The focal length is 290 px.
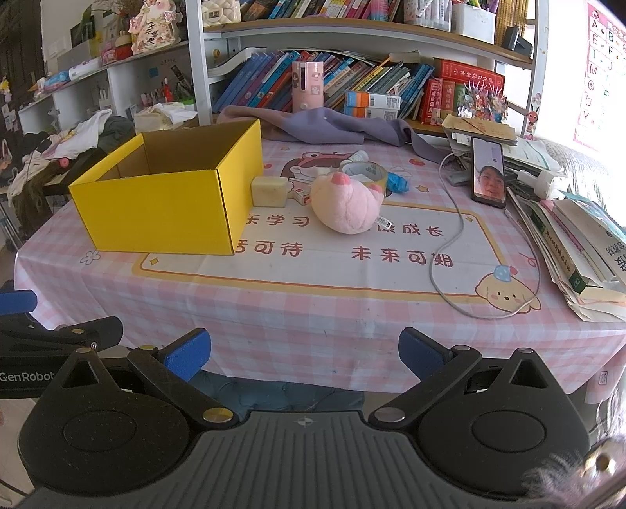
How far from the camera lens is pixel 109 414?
48mm

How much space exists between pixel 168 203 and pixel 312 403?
77.3 centimetres

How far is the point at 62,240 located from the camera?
0.400m

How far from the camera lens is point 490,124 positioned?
546 mm

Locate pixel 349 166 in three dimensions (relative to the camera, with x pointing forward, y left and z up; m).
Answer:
(0.477, -0.078, 0.161)

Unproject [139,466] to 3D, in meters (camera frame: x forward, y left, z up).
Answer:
(0.036, 0.029, -0.037)

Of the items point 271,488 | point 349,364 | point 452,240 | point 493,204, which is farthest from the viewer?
point 493,204

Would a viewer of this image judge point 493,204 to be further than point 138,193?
Yes

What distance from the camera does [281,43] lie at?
77.8cm

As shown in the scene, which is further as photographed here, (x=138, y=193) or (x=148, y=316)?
(x=148, y=316)

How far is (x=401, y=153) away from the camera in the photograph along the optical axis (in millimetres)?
631

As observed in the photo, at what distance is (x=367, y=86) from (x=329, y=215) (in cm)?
56.2

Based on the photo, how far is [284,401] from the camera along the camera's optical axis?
33.66 inches

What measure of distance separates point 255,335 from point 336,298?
0.105 meters

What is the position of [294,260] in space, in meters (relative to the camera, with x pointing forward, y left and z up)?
(0.354, 0.012, 0.001)

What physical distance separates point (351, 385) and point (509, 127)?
680mm

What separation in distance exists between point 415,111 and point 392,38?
0.870 feet

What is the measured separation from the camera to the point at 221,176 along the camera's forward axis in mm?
298

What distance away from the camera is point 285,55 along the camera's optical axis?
674 millimetres

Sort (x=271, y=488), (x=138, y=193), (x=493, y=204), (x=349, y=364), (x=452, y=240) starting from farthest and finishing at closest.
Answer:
1. (x=493, y=204)
2. (x=452, y=240)
3. (x=349, y=364)
4. (x=138, y=193)
5. (x=271, y=488)

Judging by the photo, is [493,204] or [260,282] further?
[493,204]

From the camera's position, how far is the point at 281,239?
385 millimetres

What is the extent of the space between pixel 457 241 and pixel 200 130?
454 millimetres
